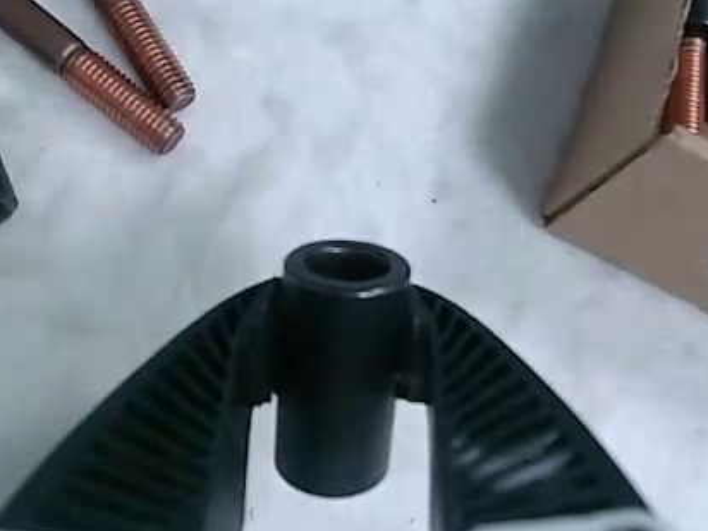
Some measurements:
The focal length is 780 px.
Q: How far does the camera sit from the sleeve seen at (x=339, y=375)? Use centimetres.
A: Somewhere near 11.6 centimetres.
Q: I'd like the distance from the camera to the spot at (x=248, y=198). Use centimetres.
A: 16.8 centimetres.
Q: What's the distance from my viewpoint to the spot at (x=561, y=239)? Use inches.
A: Roughly 6.8 inches.
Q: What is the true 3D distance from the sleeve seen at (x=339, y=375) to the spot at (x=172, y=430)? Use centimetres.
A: 2.7 centimetres or so.
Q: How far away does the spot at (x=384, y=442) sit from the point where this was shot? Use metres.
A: That's 0.124 metres.
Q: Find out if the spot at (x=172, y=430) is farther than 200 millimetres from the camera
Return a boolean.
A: false
